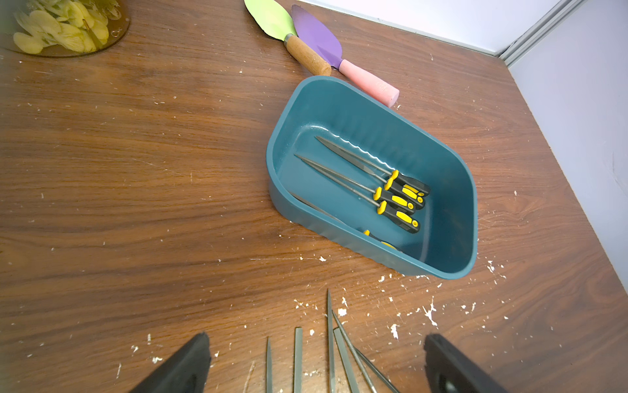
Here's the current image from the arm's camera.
[request] lateral/vertical alignment correction for the purple trowel
[reply] Move 0.1 in left and 6.8 in up.
[request] What's the distance from the claw tips to the teal storage box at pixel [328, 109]?
[reply] Looks like 9.7 in.
[request] From the fingertips, how far forward (along the gripper axis) is the purple trowel?
[reply] It's 14.9 in.
